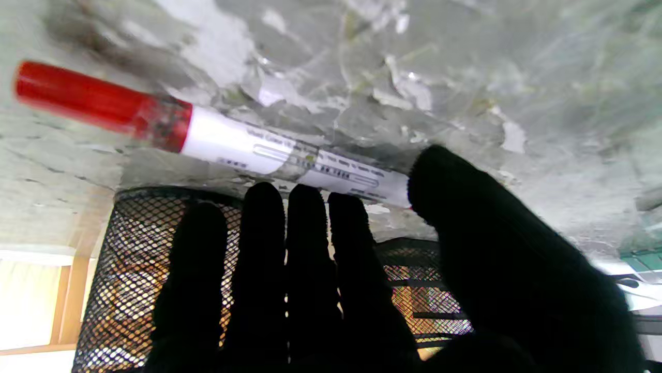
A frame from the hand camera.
Pixel x=631, y=74 or pixel x=516, y=168, farther from camera?
Answer:
Pixel x=516, y=168.
Depth estimate for pixel x=195, y=53, please. No need to be exact.
Answer:
6 cm.
Estimate the distance that separates pixel x=631, y=74 and pixel x=242, y=99. No need to be exact.
Answer:
10 cm.
Give an estimate of the distance between pixel x=119, y=97 and pixel x=516, y=168. No need to be exact.
Answer:
14 cm.
